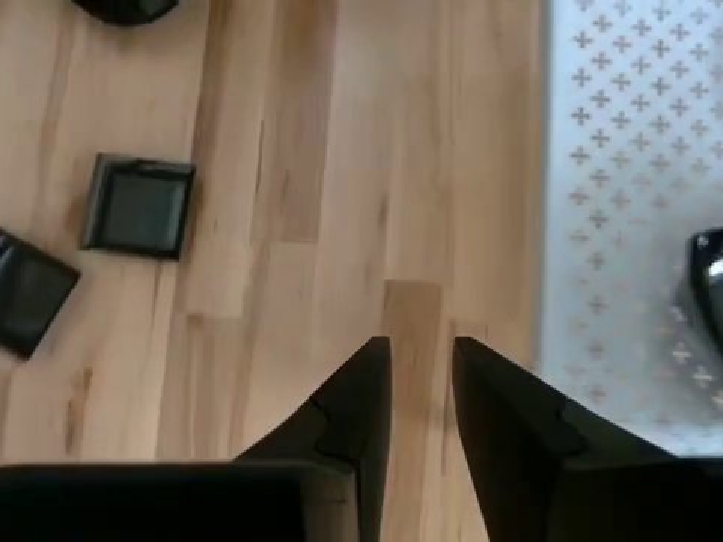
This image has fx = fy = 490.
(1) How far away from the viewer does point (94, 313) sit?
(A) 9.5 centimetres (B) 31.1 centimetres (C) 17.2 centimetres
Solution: (B)
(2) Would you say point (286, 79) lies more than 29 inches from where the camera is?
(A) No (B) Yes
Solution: (A)
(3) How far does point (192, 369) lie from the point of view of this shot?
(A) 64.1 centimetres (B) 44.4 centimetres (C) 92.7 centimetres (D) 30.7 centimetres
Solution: (D)
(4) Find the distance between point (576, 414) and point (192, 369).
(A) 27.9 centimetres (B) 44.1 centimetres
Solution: (A)
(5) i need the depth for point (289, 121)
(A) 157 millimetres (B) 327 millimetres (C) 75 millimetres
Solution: (B)
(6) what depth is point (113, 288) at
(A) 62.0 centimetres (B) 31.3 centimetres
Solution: (B)
